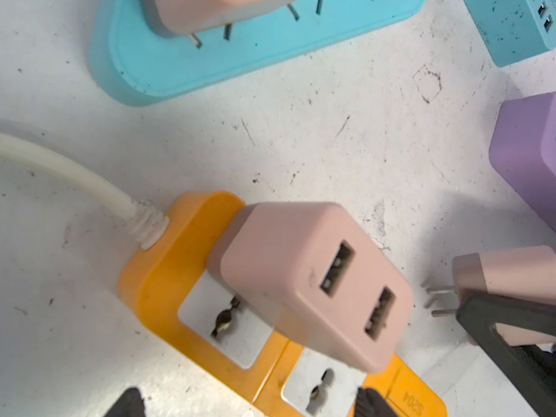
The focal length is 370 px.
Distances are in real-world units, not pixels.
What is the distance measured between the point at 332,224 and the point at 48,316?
102 mm

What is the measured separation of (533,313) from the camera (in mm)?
180

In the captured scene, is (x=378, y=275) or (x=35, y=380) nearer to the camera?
(x=378, y=275)

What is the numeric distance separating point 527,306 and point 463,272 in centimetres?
3.0

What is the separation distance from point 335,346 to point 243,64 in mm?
90

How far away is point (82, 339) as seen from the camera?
12.6cm

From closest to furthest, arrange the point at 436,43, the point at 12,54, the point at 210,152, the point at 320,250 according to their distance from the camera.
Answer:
the point at 320,250
the point at 12,54
the point at 210,152
the point at 436,43

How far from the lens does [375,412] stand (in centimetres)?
8.6

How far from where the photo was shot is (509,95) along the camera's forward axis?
10.69 inches

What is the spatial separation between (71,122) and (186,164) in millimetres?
43

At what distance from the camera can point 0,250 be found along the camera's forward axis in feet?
0.373

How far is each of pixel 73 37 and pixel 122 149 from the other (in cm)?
3.9

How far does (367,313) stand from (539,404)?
0.150 meters

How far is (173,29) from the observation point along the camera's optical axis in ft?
0.318

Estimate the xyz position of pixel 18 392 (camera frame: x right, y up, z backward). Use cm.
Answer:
(-8.6, -5.7, -11.6)

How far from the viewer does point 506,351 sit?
190 millimetres

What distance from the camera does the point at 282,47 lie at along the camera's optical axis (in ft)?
0.442

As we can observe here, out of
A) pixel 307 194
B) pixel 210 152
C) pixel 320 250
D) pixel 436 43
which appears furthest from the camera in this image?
pixel 436 43

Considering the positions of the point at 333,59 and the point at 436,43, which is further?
the point at 436,43

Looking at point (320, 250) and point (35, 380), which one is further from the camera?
point (35, 380)

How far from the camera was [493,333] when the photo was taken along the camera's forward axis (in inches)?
7.58

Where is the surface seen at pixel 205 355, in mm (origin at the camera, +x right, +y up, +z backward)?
(-24, -44, -119)

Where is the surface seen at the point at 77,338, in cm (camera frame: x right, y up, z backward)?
(-7.1, -4.3, -12.6)
